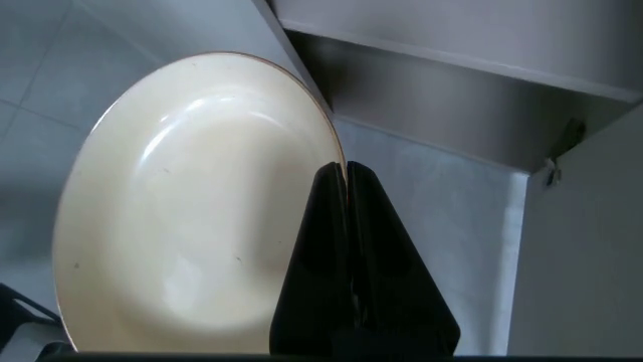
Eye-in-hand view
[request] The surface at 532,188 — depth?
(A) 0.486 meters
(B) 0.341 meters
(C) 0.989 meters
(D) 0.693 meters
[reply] (A) 0.486 meters
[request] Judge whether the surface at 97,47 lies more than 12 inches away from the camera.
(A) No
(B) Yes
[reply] (B) Yes
